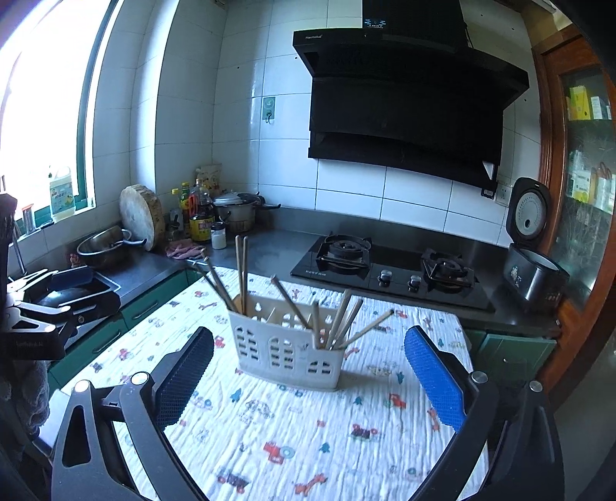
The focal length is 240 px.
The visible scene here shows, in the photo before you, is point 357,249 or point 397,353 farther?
point 357,249

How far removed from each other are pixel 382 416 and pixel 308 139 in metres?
1.130

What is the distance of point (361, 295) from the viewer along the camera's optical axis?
711 mm

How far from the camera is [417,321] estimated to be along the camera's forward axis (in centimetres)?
56.4

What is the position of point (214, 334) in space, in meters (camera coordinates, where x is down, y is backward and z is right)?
(0.162, -0.490, -0.209)

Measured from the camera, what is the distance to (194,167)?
1.118 metres

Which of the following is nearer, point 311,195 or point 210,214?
point 210,214

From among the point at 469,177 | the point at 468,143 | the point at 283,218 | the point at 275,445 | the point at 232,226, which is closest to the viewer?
the point at 275,445

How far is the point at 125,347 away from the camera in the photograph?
39.7cm

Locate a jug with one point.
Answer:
[61, 195]

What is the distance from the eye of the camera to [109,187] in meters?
0.840

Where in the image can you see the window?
(42, 116)

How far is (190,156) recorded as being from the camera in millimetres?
1071

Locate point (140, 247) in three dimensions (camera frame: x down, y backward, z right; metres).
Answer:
(-0.072, -0.901, -0.772)

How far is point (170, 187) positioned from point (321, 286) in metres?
0.885

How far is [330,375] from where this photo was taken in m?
0.360

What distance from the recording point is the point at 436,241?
1.020 metres

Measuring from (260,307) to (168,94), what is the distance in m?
1.113

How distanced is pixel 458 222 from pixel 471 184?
21.3 centimetres
